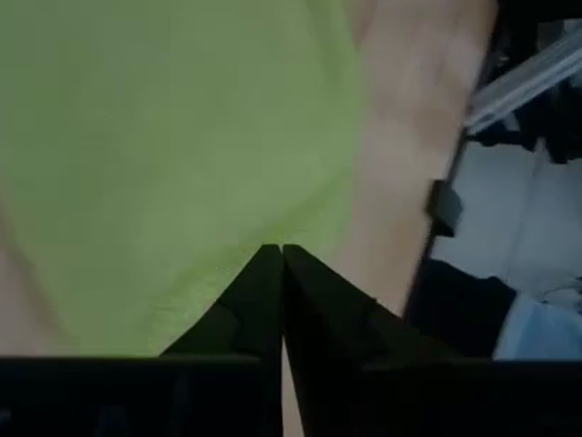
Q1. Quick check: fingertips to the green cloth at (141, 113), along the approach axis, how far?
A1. 5.8 cm

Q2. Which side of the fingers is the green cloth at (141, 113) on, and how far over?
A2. 4.4 cm left

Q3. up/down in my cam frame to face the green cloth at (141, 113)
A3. up

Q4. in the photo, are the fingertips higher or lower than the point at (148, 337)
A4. higher

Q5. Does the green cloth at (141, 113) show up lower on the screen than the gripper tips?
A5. no

